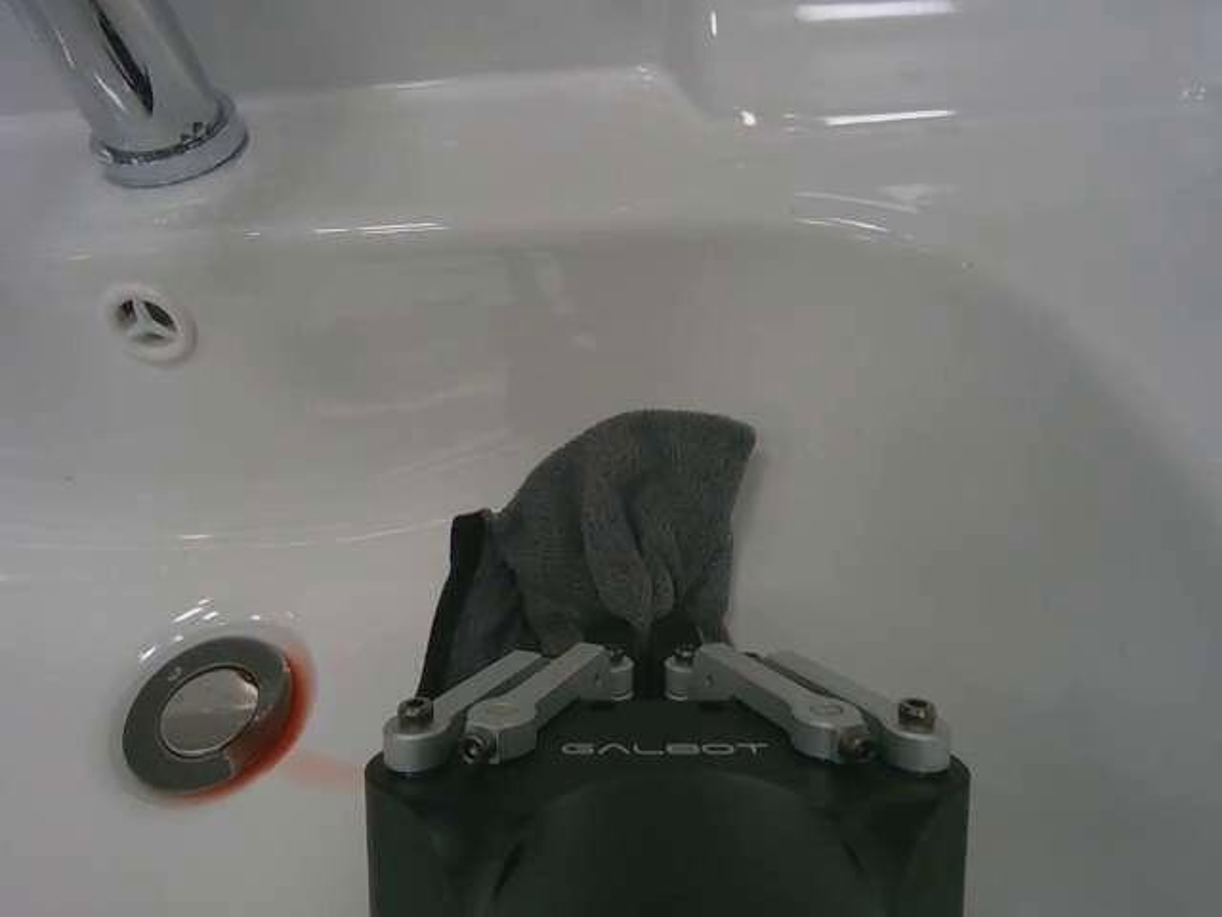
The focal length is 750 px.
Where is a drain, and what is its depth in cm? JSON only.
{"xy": [155, 329], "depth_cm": 23.6}
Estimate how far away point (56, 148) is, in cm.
25.3
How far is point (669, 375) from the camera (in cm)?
23.8
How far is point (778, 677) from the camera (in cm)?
13.9
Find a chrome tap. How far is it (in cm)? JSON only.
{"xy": [142, 90], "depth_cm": 22.4}
